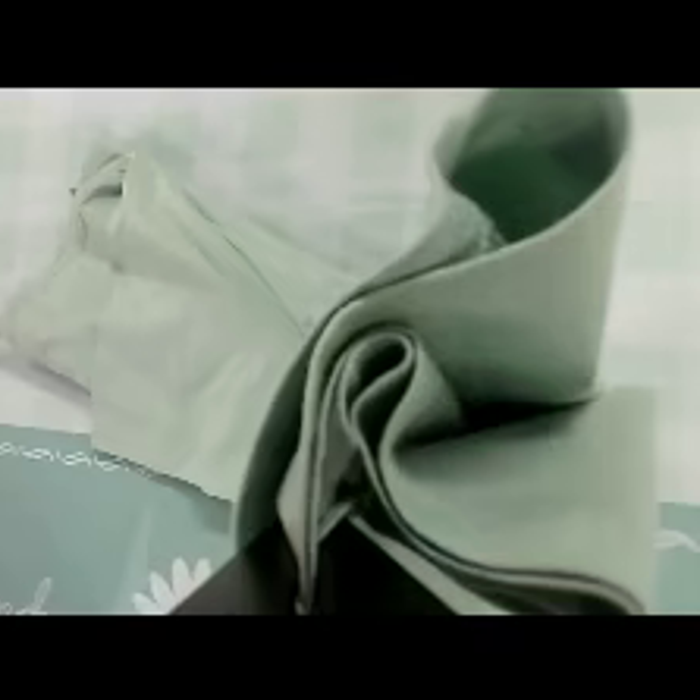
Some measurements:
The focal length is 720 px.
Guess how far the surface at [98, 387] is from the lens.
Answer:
Looks like 50.4 centimetres.
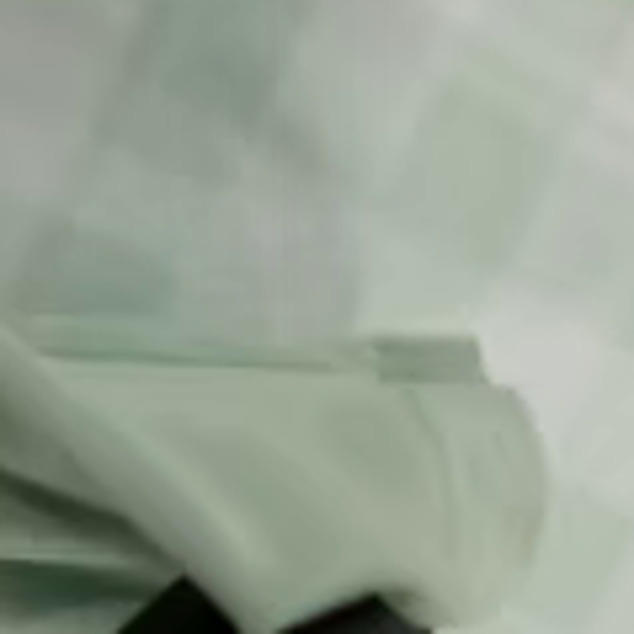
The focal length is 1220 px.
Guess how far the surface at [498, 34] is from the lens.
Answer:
Looks like 34.1 centimetres.
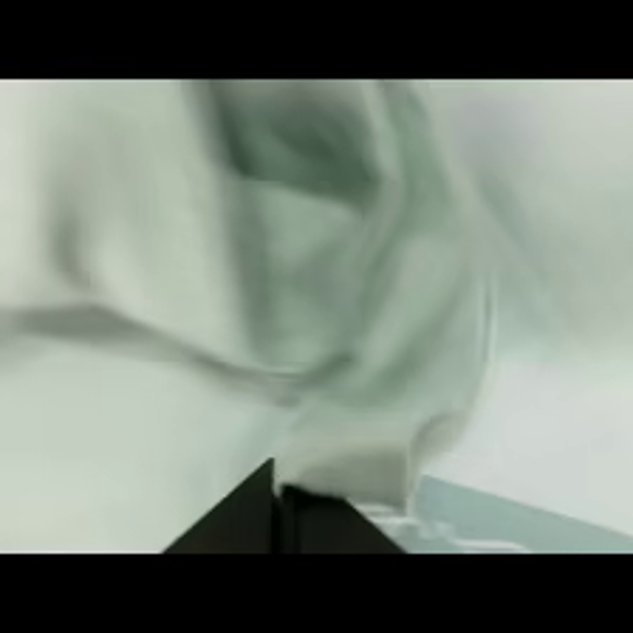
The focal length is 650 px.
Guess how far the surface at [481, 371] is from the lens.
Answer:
Looks like 16.1 centimetres.
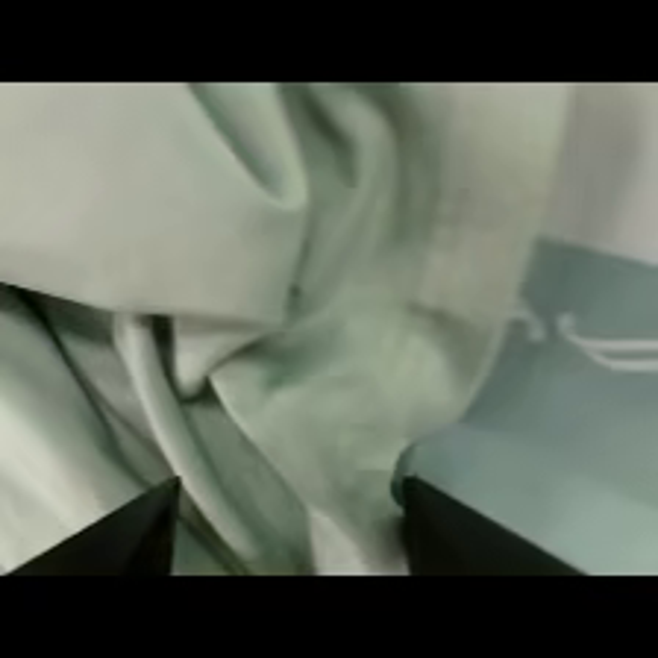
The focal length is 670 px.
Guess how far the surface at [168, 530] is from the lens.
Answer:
Looks like 17.8 centimetres.
